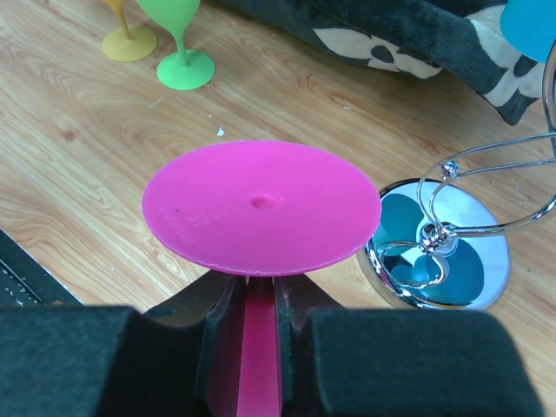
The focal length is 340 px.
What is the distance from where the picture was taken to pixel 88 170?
1.199ft

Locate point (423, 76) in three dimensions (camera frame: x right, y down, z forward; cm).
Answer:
(16.1, -14.1, 36.5)

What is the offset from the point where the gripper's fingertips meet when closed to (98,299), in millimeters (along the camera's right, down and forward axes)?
(-153, 64, 153)

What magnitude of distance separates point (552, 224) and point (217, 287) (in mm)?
409

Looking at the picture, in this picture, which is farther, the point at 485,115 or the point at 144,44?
the point at 144,44

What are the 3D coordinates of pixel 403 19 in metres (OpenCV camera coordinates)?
(0.111, -0.161, 0.289)

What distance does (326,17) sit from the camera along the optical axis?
14.40 inches

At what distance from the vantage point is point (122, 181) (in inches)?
14.20

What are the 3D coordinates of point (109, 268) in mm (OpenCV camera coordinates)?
(-157, 58, 316)

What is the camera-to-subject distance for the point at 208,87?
1.413ft

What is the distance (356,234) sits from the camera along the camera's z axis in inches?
3.70

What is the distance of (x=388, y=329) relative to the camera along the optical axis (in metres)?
0.033

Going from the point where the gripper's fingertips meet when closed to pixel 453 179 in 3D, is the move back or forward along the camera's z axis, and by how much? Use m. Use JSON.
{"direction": "forward", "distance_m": 0.088}

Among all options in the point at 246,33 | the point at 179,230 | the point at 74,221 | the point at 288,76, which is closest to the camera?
the point at 179,230

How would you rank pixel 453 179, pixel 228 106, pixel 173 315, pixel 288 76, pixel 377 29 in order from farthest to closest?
1. pixel 288 76
2. pixel 228 106
3. pixel 377 29
4. pixel 453 179
5. pixel 173 315

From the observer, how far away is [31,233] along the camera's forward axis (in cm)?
32.9

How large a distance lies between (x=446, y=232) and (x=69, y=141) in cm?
40.7

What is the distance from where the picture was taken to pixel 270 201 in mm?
110

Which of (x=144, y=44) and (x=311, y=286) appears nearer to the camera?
(x=311, y=286)

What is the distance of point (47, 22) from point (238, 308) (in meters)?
0.572

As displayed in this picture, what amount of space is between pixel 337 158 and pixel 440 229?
0.212m

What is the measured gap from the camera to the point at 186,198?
105 millimetres

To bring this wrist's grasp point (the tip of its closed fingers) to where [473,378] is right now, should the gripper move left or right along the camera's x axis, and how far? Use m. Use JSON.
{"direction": "right", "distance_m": 0.024}

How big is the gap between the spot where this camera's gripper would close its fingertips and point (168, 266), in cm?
19.8

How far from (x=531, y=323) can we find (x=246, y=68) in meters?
0.426

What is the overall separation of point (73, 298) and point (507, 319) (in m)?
0.398

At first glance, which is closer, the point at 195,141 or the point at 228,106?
the point at 195,141
